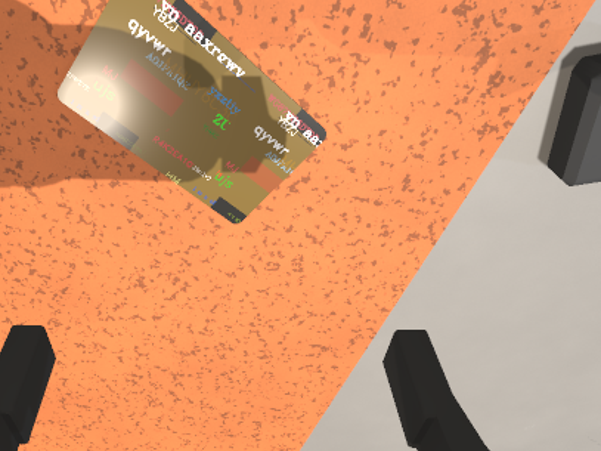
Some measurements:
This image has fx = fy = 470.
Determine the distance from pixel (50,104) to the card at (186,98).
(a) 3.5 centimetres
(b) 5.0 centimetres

b

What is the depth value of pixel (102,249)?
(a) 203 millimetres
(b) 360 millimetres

a

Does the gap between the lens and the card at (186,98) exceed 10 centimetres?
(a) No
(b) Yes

b

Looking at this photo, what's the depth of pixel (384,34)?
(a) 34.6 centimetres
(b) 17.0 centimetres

b

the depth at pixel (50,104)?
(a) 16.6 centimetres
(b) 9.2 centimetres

a

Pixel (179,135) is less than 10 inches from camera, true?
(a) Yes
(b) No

a

